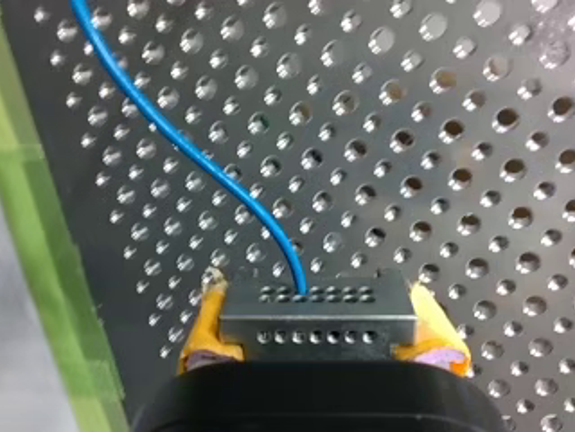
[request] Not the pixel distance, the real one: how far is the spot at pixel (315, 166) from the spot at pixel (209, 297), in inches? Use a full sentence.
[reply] The actual distance between the spot at pixel (315, 166) and the spot at pixel (209, 297) is close to 4.9in.
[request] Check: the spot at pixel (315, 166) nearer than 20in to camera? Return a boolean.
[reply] true
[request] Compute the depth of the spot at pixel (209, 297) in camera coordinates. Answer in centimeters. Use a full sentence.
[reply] Along the camera's viewing axis, the spot at pixel (209, 297) is 12.5cm out.
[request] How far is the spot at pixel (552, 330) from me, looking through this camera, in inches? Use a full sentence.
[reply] The spot at pixel (552, 330) has a depth from the camera of 9.0in.
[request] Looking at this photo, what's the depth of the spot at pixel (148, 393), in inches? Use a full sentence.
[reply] The camera sees the spot at pixel (148, 393) at a depth of 12.4in.
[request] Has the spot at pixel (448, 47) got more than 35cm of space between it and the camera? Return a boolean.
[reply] false
